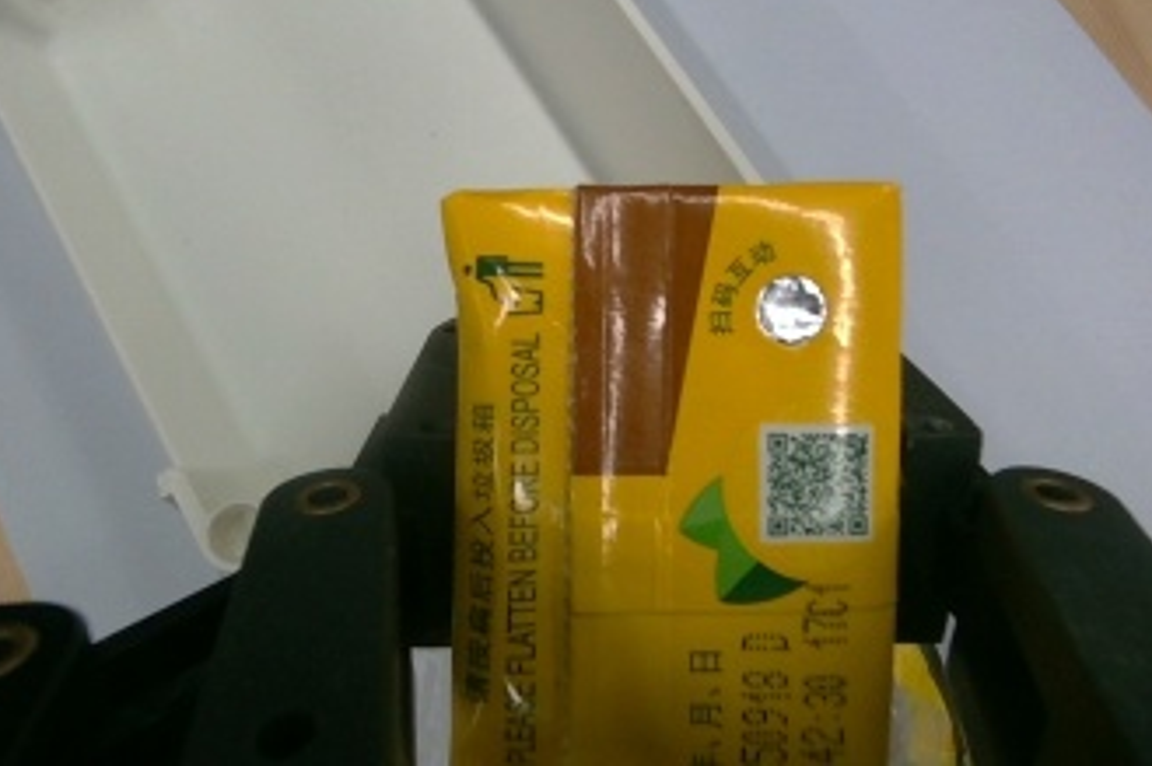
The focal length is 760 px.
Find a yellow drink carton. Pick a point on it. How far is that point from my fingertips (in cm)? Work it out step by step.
Where the fingertips would meet: pixel (664, 390), depth: about 11.2 cm
Yellow drink carton: pixel (677, 452), depth: about 7.3 cm
Ahead = object depth - fingertip depth = 7.3 - 11.2 = -3.9 cm
Right of the fingertips: about -0.2 cm
Down from the fingertips: about 0.4 cm
Distance = sqrt(ahead^2 + right^2 + down^2) = sqrt((-3.9)^2 + (-0.2)^2 + 0.4^2) = 3.9 cm
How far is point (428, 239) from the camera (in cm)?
30.8
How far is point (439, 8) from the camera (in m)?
0.337
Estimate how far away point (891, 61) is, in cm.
34.3
